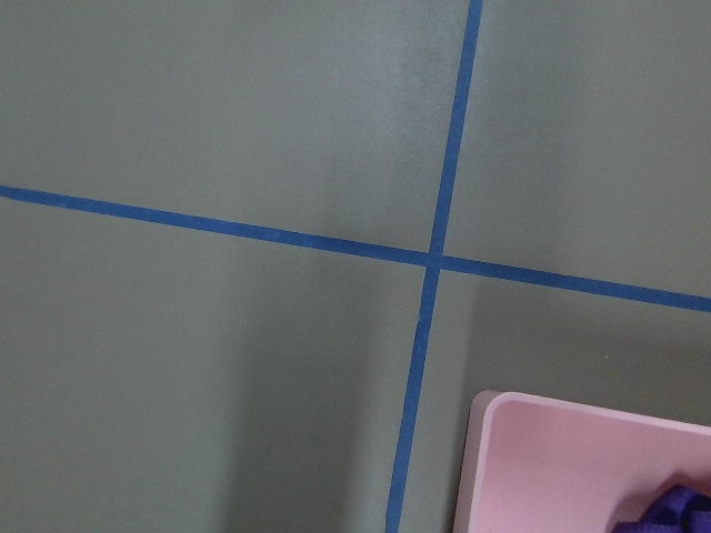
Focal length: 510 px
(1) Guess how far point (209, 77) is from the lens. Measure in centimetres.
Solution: Around 40.5 centimetres.
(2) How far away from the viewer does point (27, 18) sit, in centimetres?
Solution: The camera is 42.5 centimetres from point (27, 18).
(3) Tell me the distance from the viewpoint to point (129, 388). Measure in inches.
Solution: Somewhere near 14.9 inches.
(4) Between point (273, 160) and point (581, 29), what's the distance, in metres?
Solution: The distance is about 0.252 metres.
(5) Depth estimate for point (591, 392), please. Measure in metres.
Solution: Roughly 0.352 metres.
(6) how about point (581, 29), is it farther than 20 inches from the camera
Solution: No
